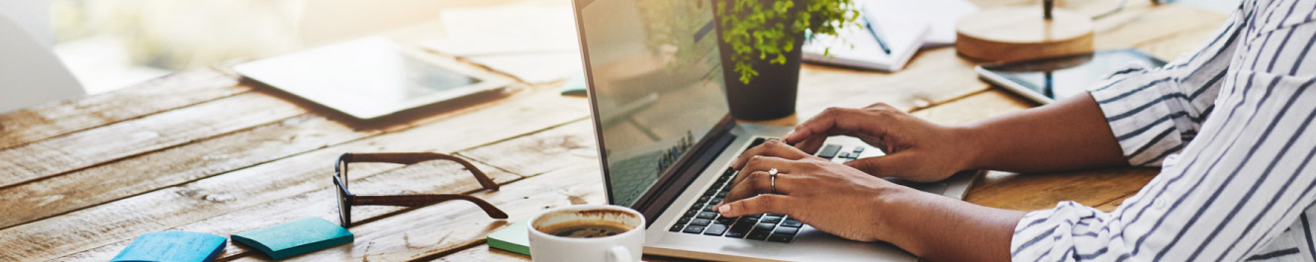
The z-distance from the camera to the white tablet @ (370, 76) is 1.62m.
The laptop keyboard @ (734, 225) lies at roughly 1.11m from the camera.
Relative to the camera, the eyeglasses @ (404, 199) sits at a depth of 1.18m.
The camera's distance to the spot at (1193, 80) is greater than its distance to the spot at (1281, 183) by 0.32m.
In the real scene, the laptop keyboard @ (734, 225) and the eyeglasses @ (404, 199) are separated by 0.26m, point to point.
